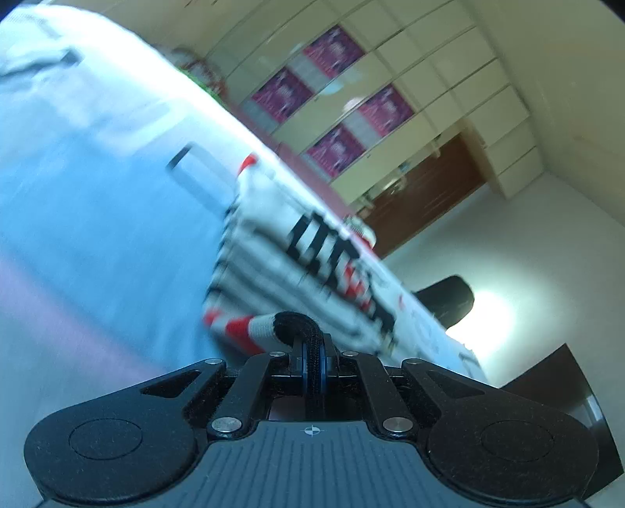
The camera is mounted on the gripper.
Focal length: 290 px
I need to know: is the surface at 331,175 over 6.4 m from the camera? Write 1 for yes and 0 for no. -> 0
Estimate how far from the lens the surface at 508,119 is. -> The depth is 2.39 m.
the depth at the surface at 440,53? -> It's 2.01 m away.
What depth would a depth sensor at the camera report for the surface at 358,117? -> 2.46 m from the camera.
